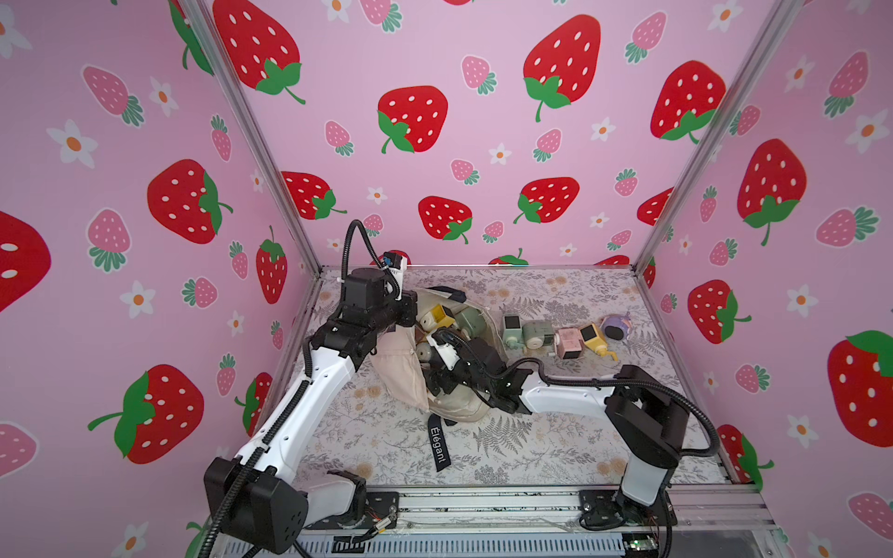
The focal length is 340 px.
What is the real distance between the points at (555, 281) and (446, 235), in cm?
41.5
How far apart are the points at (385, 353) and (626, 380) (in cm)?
54.9
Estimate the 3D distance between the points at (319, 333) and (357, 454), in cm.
44.1
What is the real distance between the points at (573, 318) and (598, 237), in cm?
31.0
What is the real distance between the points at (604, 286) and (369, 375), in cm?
83.5
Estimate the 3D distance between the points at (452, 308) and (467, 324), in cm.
9.6
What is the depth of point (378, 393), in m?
0.94
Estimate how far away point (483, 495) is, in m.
0.79
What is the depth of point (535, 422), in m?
0.89
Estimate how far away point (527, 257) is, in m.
1.25
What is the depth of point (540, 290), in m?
1.17
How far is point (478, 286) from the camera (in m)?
1.18
